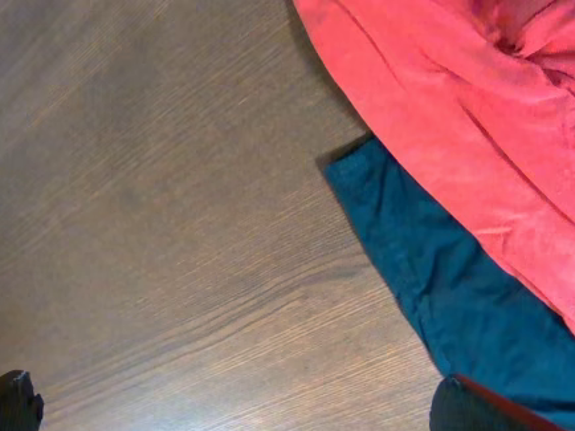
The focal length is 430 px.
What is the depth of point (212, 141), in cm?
36.9
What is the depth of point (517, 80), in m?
0.258
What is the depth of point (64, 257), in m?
0.434
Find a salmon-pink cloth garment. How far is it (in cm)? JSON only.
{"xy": [505, 90], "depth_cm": 26.2}
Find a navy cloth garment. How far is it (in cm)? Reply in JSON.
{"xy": [493, 333], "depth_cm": 30.4}
